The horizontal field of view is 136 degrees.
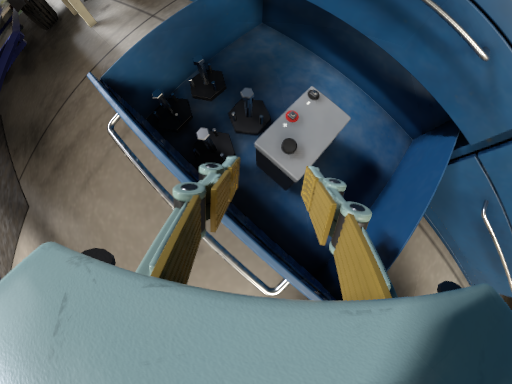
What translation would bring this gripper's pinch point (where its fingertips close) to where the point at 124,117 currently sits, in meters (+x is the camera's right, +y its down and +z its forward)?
(-0.202, -0.099, 0.057)

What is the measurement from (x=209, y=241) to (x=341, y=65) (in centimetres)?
53.2

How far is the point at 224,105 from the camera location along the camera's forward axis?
48.9 centimetres

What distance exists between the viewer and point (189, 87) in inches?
19.57

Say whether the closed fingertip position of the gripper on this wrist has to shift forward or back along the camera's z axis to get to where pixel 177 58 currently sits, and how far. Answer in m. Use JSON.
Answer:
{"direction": "forward", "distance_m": 0.215}

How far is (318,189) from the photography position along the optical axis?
161 mm

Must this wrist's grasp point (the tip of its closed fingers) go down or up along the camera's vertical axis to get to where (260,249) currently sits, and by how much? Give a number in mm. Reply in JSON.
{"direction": "down", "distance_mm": 71}

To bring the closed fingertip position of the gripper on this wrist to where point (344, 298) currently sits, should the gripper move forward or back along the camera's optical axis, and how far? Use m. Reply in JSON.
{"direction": "back", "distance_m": 0.107}

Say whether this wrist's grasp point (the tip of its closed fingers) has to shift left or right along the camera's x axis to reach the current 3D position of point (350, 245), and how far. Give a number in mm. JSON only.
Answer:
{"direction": "right", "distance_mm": 35}

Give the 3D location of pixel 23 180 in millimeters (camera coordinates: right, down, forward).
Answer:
(-1075, -53, 581)

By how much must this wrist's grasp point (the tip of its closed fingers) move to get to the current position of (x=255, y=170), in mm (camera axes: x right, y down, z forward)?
(-15, -39, 271)

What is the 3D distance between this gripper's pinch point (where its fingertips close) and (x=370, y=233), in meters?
0.28

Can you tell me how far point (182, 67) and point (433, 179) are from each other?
1.925 ft

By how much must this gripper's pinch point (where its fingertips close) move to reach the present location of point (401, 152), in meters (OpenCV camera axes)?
(0.368, -0.096, 0.273)

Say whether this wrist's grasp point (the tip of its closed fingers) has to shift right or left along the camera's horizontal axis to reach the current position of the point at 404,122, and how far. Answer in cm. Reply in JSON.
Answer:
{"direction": "right", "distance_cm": 37.8}

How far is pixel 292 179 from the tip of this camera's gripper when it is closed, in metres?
0.14

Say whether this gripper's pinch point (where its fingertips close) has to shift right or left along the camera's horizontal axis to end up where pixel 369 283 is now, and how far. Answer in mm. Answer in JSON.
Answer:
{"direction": "right", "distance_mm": 30}

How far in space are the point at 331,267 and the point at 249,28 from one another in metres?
0.67

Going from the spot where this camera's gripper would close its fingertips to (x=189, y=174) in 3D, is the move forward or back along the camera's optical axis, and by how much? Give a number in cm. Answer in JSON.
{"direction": "forward", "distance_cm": 6.7}

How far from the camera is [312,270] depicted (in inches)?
17.48
